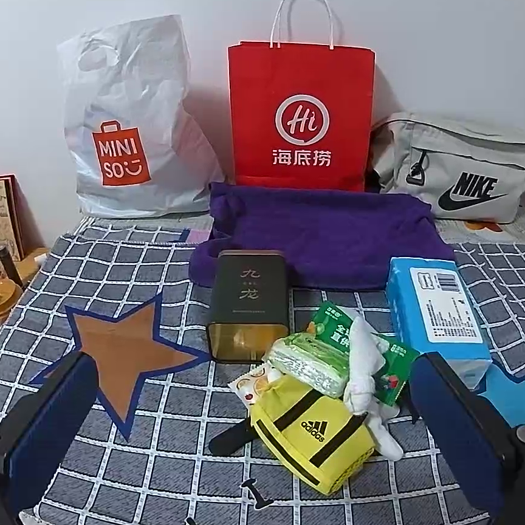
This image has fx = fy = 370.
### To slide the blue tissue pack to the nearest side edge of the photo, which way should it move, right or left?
Right.

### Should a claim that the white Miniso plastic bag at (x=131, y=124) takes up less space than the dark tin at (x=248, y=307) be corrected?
Yes.

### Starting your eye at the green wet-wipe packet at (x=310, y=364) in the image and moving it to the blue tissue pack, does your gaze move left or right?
Right.

